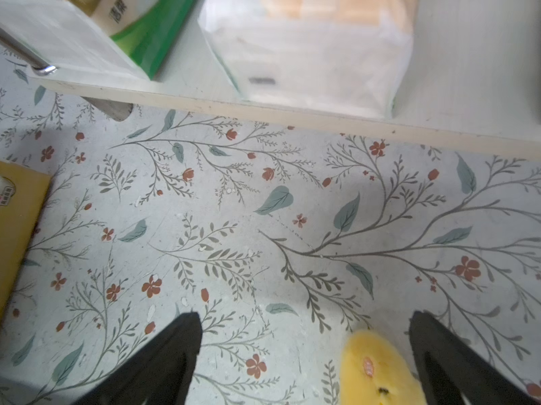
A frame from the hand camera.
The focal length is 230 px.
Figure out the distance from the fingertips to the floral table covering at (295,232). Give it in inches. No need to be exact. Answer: 4 in
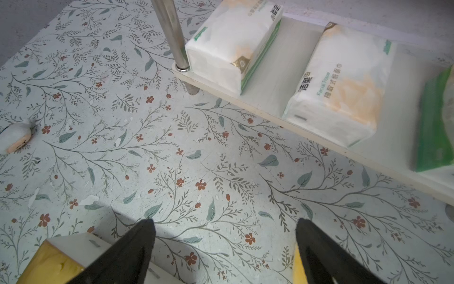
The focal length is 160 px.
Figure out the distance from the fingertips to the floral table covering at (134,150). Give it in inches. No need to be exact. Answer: 10 in
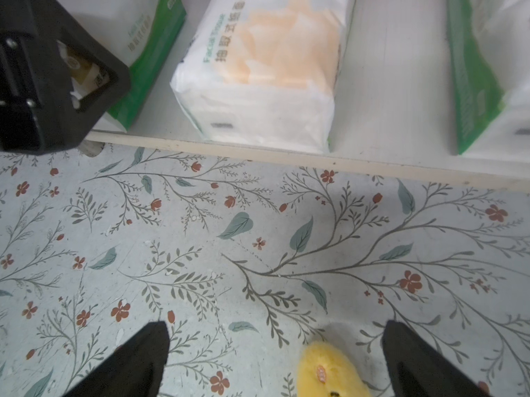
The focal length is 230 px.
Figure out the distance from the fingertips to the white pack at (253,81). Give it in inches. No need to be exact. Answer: 4 in
